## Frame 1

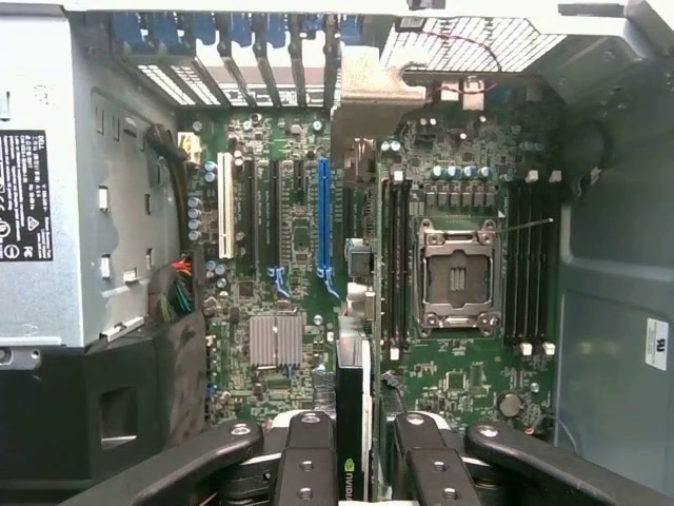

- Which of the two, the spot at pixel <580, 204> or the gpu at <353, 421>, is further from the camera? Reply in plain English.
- The spot at pixel <580, 204> is the farther one.
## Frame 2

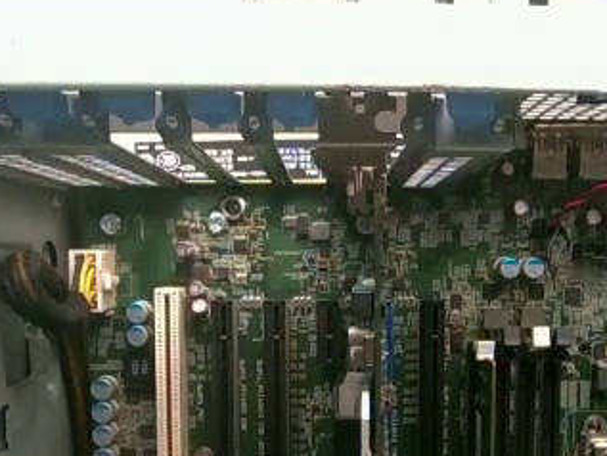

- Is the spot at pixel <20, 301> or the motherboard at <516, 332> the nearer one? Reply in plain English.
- The spot at pixel <20, 301>.
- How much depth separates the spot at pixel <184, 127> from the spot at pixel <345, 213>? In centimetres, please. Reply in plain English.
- Roughly 10.6 cm.
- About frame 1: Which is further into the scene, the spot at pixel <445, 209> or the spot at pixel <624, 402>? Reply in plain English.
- It's the spot at pixel <445, 209>.
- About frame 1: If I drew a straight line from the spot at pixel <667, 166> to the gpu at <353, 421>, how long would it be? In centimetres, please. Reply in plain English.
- approx 25.3 cm
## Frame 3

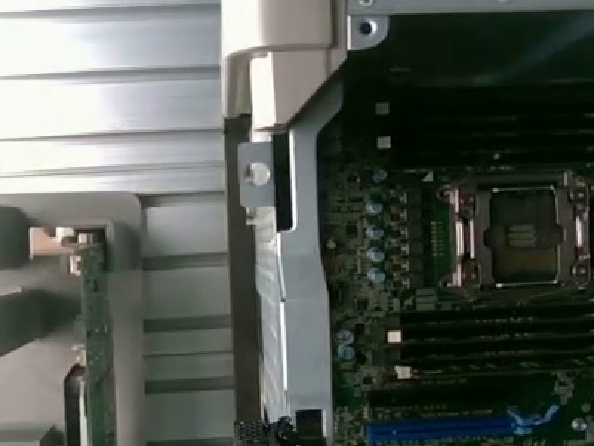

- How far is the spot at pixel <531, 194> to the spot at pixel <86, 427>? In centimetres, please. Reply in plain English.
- Somewhere around 29.3 cm.
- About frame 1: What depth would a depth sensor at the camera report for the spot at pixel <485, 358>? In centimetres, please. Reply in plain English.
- I'd say 36.8 cm.
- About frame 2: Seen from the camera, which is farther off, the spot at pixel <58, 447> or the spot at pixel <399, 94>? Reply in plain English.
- The spot at pixel <58, 447> is the more distant one.
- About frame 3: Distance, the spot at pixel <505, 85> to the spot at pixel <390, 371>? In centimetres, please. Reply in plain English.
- Roughly 18.9 cm.
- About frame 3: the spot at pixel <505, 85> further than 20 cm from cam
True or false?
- true
